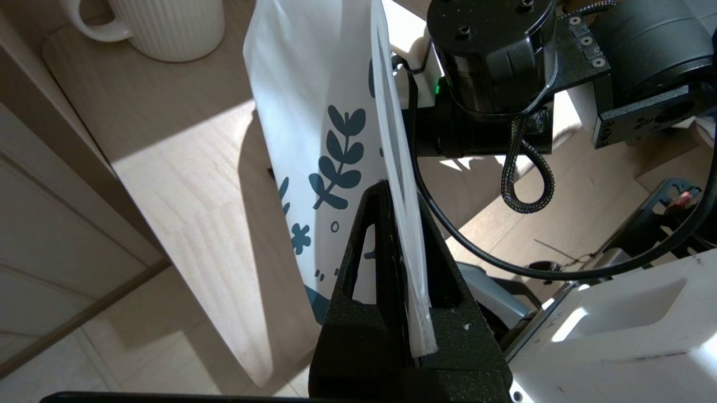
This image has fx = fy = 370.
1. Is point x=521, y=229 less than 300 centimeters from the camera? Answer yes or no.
Yes.
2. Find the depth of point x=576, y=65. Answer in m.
Around 0.182 meters.
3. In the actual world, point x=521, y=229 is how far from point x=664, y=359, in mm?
Around 1039 millimeters.
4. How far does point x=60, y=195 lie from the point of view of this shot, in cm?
Around 55.7 centimeters.
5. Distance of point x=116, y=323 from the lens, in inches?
Around 37.8 inches.
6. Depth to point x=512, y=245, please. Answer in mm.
Around 1208 millimeters.
